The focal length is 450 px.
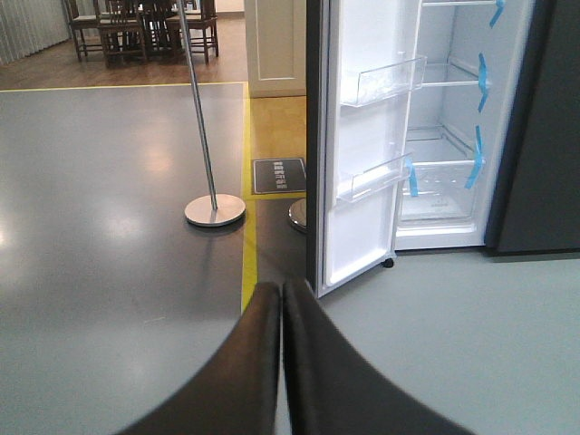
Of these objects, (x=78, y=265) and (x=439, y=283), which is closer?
(x=439, y=283)

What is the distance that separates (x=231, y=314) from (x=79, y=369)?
1.486 ft

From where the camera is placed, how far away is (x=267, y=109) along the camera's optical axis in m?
3.49

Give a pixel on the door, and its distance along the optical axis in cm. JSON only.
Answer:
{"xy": [362, 163], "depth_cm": 129.6}

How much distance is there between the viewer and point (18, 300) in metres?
1.55

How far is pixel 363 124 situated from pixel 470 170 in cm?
57.9

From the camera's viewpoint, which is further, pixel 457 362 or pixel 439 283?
pixel 439 283

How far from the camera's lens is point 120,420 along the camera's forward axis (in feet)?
3.66

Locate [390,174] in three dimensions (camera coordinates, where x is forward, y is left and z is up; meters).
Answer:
(1.364, -0.340, 0.073)

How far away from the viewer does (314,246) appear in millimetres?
1321

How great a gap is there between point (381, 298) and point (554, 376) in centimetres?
50.4

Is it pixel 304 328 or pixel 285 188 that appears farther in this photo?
pixel 285 188

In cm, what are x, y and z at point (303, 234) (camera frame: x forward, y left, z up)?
(184.0, -10.1, -14.7)

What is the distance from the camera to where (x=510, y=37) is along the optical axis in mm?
1386

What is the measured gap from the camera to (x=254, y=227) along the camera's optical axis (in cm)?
191.1

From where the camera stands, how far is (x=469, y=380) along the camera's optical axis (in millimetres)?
1177

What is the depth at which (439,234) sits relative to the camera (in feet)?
5.45

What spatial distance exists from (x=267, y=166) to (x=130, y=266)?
40.89 inches
